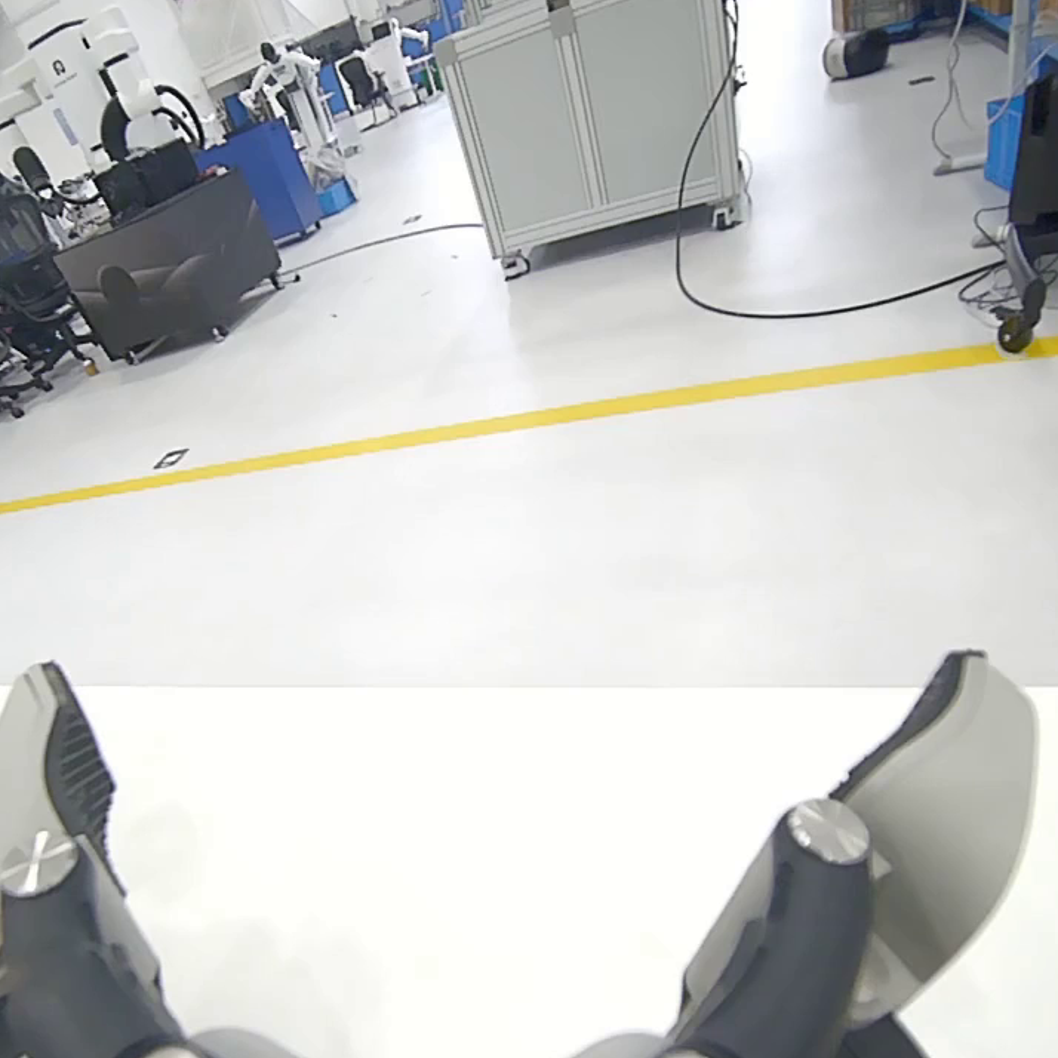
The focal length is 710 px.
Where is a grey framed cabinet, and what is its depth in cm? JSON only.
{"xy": [575, 117], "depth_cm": 217.7}
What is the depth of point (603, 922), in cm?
32.6
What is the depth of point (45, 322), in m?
3.527
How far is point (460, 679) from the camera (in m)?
1.352
